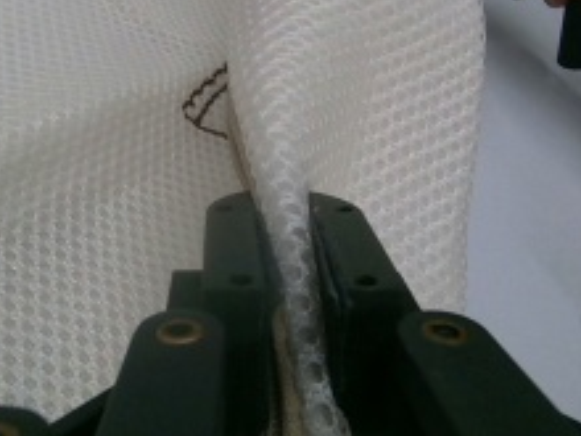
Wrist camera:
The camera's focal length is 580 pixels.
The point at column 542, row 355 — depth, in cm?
I'd say 23.7 cm.

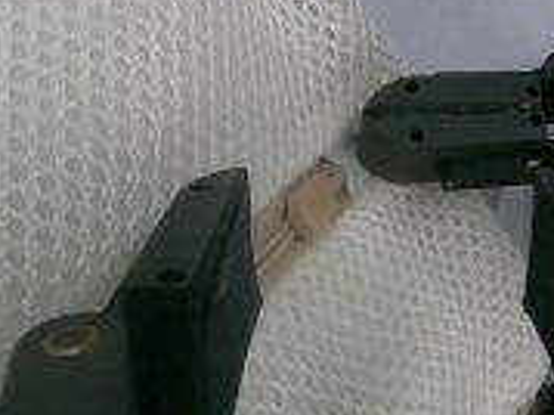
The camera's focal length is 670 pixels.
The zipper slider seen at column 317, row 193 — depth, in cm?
I'd say 14.8 cm.

